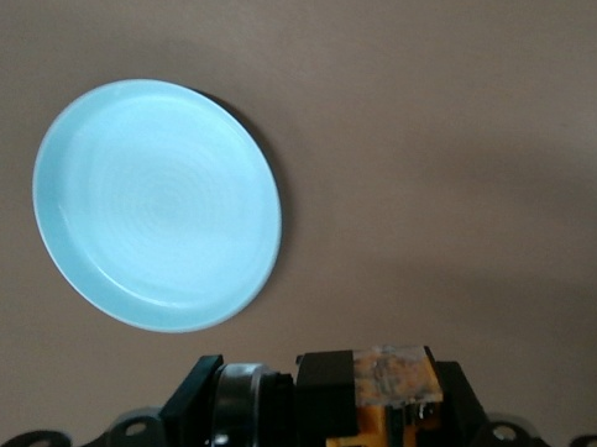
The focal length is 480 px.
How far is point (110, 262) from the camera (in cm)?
36.9
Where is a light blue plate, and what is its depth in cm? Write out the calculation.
Location: (156, 198)
Edge pixels: (63, 112), (251, 299)
Span in pixels = √((251 − 63)² + (299 − 112)²) = 265 px
Physical span ≈ 18.5 cm
Distance from the camera = focal length × physical span / span in pixels = 480 × 18.5 / 265 = 33.5 cm
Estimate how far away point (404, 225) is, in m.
0.346
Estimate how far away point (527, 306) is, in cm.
35.2
